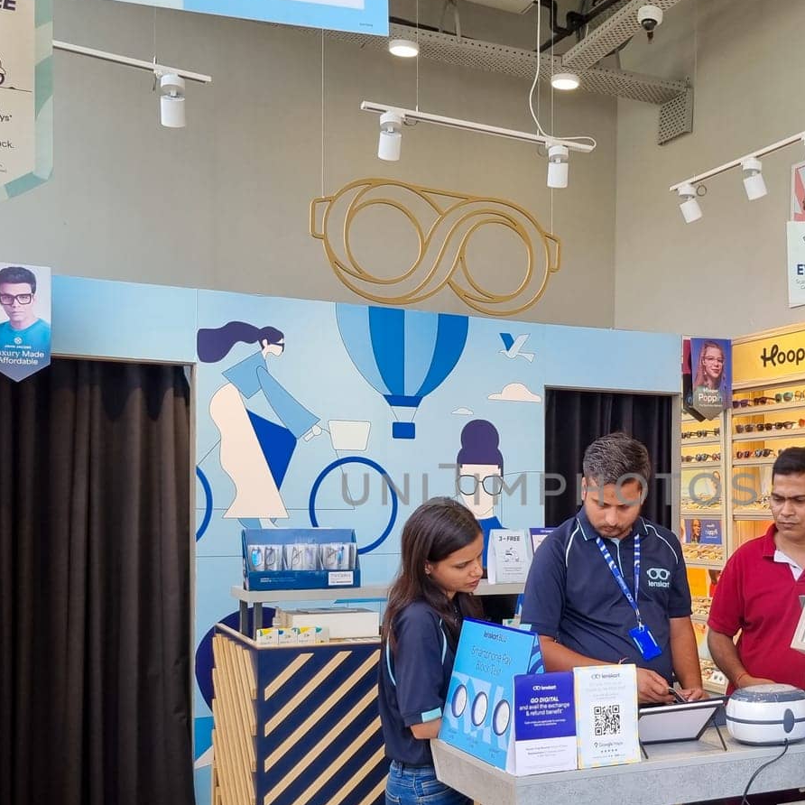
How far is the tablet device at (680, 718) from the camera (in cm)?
219.7
